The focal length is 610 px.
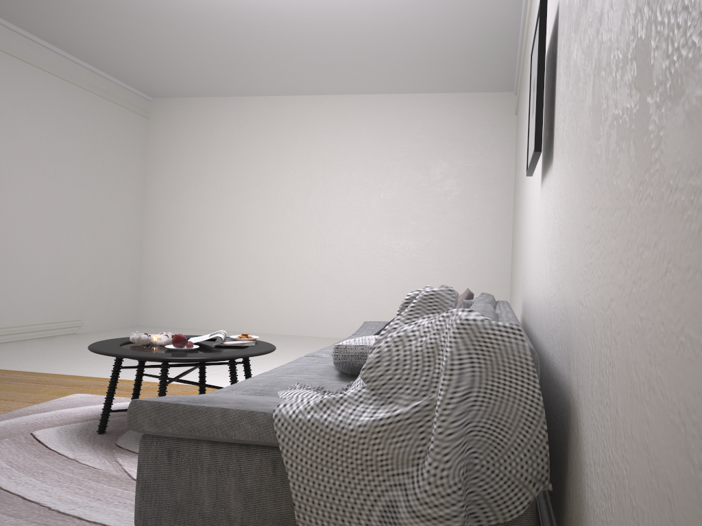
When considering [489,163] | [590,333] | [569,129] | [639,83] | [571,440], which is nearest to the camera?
[639,83]

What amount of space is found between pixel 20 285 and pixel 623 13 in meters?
6.79

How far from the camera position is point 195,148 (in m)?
8.42

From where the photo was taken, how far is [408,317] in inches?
69.0

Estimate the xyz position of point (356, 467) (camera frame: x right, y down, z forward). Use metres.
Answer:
(-0.05, 0.50, 1.50)

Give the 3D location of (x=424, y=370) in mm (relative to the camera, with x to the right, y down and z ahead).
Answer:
(124, 272, 1548)

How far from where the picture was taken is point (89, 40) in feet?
21.1

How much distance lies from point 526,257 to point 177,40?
4517 millimetres

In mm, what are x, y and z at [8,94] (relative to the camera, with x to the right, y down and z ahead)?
(-3697, -1703, 6122)

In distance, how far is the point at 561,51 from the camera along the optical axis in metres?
2.07

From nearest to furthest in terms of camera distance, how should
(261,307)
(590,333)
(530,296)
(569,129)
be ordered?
1. (590,333)
2. (569,129)
3. (530,296)
4. (261,307)

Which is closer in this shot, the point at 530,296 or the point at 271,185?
the point at 530,296

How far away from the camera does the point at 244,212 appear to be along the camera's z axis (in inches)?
325

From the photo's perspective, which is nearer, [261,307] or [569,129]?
[569,129]

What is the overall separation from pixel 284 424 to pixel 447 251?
20.7 feet

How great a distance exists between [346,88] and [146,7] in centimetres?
278

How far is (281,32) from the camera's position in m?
6.00

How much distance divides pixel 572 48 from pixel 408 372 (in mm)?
1048

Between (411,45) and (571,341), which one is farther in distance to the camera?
(411,45)

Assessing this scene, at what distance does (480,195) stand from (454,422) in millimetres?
6467

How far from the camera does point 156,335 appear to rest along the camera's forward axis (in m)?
3.32

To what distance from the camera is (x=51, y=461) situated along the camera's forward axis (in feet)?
8.40

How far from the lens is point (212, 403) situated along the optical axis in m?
1.62
